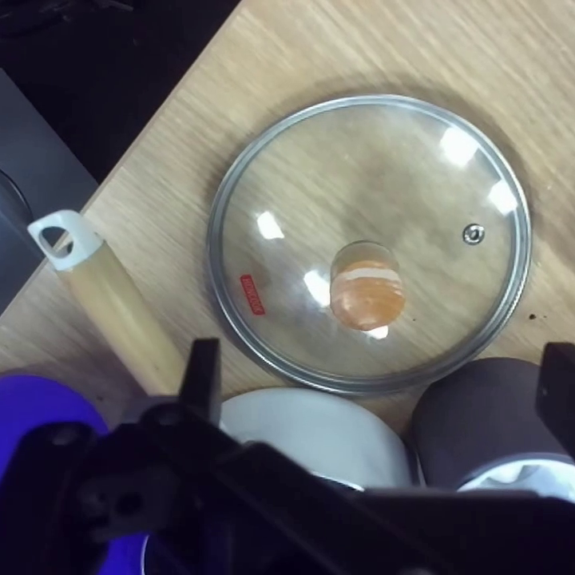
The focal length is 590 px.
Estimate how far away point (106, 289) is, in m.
0.257
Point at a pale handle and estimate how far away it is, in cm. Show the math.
Pixel: (95, 276)
Edge pixels: (89, 317), (135, 286)
Size in the image = √((135 − 89)² + (317 − 286)²) = 55 px
True size ≈ 2.4 cm
Distance = focal length × true size / size in the image = 590 × 2.4 / 55 = 25.7 cm
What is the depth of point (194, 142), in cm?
31.9
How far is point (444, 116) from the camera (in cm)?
29.7
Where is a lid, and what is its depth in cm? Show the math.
Pixel: (368, 230)
Edge pixels: (212, 281), (525, 206)
Size in the image = √((525 − 212)² + (281 − 206)²) = 322 px
True size ≈ 17.7 cm
Distance = focal length × true size / size in the image = 590 × 17.7 / 322 = 32.4 cm
